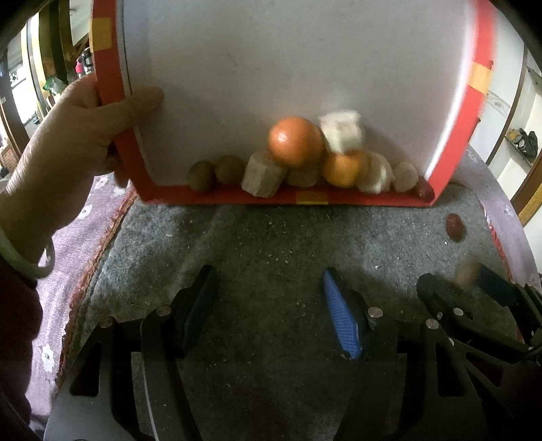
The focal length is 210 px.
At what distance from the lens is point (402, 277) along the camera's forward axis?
0.119m

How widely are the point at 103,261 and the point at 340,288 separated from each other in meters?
0.161

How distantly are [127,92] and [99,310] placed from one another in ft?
0.464

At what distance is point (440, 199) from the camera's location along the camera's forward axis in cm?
16.5

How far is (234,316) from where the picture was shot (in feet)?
0.343

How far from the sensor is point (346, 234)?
14.1 centimetres

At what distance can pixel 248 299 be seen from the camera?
11.1cm

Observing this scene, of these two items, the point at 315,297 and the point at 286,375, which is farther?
the point at 315,297

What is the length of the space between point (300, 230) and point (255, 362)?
0.090 meters

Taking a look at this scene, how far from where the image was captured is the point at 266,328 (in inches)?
3.97

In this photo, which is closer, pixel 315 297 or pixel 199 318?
pixel 199 318

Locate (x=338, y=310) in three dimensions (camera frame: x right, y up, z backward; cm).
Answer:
(3.2, -4.1, -8.7)

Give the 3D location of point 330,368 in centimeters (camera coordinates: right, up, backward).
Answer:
(3.3, -7.7, -8.6)

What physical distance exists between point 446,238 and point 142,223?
0.857 ft

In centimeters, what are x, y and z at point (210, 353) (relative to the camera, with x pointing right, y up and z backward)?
(-3.0, -6.9, -9.1)

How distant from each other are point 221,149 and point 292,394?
0.500 feet

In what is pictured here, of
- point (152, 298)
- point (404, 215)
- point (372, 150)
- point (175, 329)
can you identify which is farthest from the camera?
point (404, 215)

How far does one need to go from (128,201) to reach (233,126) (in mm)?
118

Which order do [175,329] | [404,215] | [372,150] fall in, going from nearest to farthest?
[175,329]
[372,150]
[404,215]

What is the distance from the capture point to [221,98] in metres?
0.105

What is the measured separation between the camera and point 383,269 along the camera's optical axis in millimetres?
124

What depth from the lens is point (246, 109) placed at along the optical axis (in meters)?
0.111

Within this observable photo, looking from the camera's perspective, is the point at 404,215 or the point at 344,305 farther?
the point at 404,215
